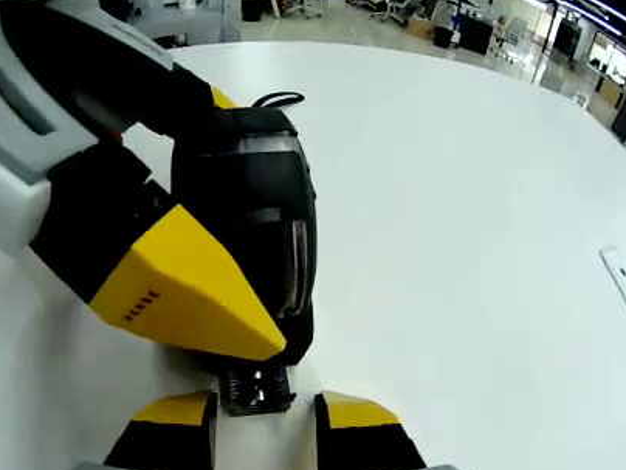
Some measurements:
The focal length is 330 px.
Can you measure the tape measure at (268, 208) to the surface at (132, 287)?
~0.042 m
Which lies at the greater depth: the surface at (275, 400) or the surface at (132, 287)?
the surface at (275, 400)
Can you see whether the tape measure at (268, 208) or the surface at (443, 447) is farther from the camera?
the surface at (443, 447)
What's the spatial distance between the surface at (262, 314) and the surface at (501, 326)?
~0.152 m
